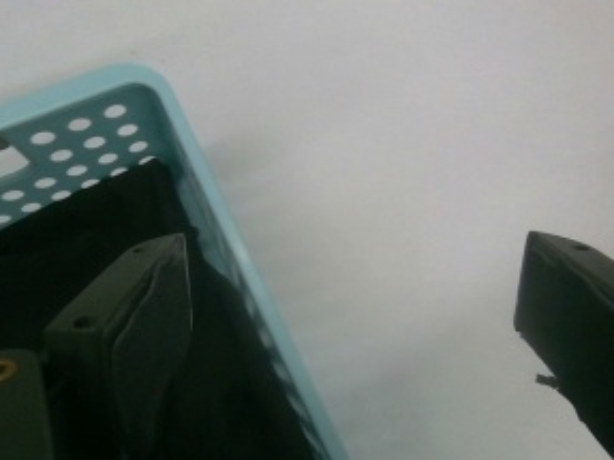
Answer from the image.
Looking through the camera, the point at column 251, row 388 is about 20.4 centimeters away.
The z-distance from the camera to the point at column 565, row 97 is 29.4 centimeters.
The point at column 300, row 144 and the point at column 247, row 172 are 3.5 centimeters apart.
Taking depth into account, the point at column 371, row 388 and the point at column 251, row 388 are 7.0 centimeters apart.
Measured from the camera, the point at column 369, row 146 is 27.2 centimeters away.
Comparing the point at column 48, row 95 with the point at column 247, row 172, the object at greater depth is the point at column 247, row 172.
